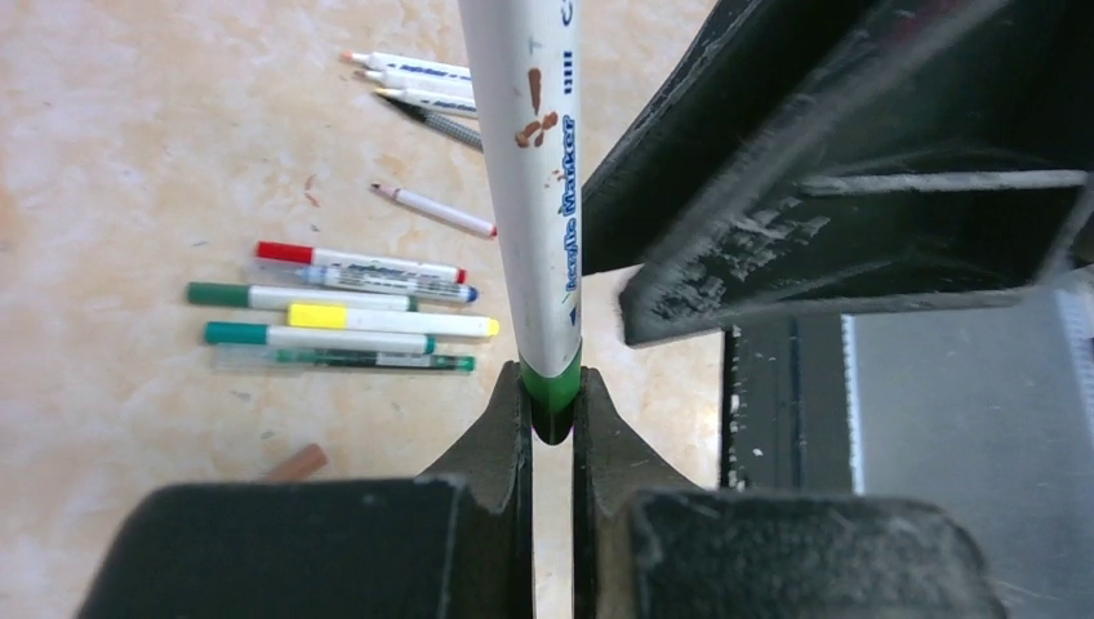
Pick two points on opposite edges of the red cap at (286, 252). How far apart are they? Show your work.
Actual size ≈ 3.0 cm
Edges: (256, 248), (310, 256)
Apparent size = √((310 - 256)² + (256 - 248)²) = 55 px
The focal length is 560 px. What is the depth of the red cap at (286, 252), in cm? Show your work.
Depth = focal length × actual size / apparent size = 560 × 3.0 / 55 = 30.5 cm
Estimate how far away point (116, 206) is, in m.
0.30
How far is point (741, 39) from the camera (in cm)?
10.3
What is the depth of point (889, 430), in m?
0.47
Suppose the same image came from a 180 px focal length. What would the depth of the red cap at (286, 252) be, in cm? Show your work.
Depth = focal length × actual size / apparent size = 180 × 3.0 / 55 = 9.8 cm
